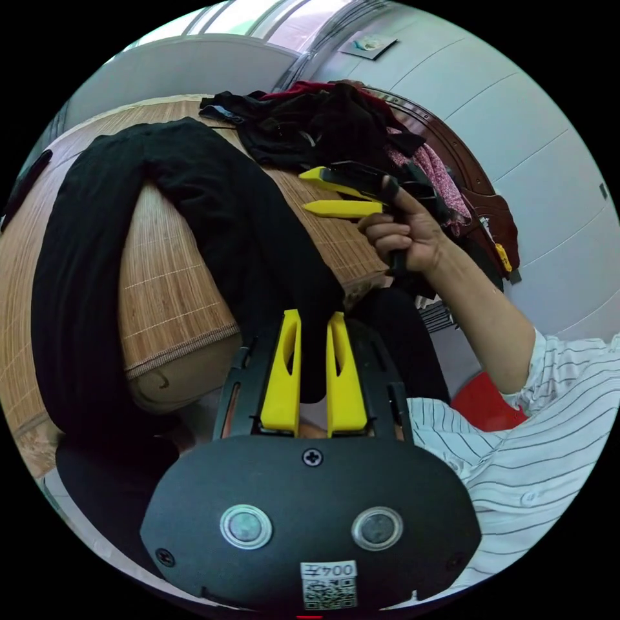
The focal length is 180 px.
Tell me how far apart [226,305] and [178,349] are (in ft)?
0.31

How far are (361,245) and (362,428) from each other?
52.3cm

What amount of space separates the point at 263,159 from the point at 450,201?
0.84 m

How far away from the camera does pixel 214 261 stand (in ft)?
0.82

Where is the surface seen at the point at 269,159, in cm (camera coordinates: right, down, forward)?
(-14.3, -51.3, 45.3)

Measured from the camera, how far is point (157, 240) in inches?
8.95

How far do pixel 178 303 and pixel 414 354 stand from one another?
1.453 ft

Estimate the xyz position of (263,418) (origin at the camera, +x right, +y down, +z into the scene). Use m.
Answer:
(-0.019, 0.039, 0.062)

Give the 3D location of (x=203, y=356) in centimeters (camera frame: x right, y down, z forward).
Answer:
(-16.5, 5.9, 24.2)

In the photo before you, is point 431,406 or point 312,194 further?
point 312,194

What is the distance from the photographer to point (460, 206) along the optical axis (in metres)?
0.64

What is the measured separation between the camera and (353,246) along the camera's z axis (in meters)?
0.48

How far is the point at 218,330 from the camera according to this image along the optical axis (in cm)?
24.2

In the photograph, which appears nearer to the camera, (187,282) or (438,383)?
(187,282)

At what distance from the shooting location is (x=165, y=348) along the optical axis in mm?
191

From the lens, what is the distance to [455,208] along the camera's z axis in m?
0.63

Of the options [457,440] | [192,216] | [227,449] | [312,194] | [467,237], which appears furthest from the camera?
[467,237]

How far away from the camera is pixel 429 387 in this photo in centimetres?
31.4

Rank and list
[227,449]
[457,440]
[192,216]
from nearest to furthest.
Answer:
[227,449] < [457,440] < [192,216]

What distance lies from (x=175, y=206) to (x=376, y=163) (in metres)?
0.73

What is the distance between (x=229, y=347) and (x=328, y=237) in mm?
347

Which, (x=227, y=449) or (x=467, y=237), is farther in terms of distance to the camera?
(x=467, y=237)

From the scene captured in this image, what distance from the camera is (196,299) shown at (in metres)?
0.23
